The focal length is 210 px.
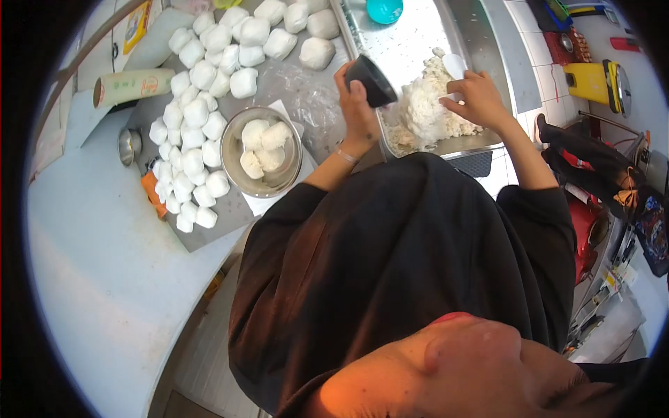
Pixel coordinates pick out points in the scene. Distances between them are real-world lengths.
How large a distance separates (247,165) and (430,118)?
1.471 feet

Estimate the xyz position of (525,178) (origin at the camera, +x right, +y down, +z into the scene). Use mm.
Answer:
(278, -48, 274)

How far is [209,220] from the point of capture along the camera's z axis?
2.052ft

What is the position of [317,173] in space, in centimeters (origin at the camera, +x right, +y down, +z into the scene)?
(-6.6, -5.4, 33.6)

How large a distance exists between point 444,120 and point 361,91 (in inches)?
12.18

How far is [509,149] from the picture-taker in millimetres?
275

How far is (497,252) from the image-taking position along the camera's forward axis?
17.1 centimetres

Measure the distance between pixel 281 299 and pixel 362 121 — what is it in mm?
246

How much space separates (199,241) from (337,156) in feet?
2.46

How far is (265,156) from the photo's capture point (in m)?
0.52

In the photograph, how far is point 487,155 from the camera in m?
0.84

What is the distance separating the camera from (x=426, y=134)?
0.37 meters

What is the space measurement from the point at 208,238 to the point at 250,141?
18.51 inches

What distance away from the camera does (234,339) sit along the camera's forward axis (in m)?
0.16

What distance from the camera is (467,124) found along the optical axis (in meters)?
0.45

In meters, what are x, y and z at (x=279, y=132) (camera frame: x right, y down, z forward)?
(-0.183, -0.173, 0.452)

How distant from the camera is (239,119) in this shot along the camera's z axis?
0.46m
